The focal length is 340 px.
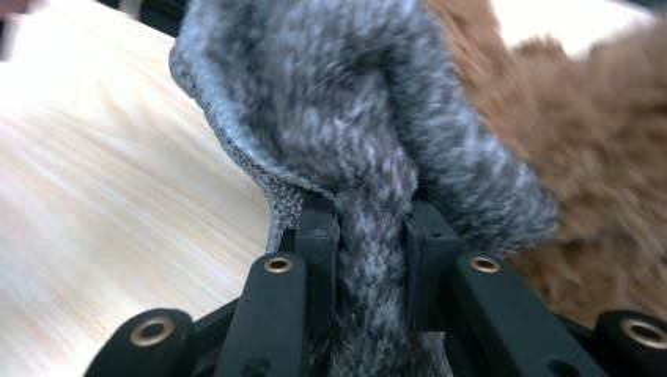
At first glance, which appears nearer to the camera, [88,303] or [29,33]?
[88,303]

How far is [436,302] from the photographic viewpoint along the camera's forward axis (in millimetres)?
79

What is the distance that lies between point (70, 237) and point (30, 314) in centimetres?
4.1

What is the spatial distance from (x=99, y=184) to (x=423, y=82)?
0.679 feet

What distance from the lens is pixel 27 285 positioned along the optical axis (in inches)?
6.96

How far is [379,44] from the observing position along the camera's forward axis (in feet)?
0.26

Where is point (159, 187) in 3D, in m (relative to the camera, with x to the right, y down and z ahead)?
(-0.105, -0.001, 0.208)

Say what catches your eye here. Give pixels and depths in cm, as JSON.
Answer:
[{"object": "grey knit", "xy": [370, 101], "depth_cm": 8.4}]

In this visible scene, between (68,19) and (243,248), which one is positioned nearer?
(243,248)

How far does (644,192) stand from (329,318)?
0.09 m

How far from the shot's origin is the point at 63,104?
236mm

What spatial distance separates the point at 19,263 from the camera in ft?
0.60

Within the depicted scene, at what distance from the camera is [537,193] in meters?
0.09

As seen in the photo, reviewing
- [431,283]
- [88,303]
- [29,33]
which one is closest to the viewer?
[431,283]

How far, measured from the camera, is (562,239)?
0.321 ft

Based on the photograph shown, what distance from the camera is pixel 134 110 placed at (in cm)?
23.5

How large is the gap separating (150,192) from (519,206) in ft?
0.65

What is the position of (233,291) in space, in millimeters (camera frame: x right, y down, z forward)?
(-52, 54, 180)
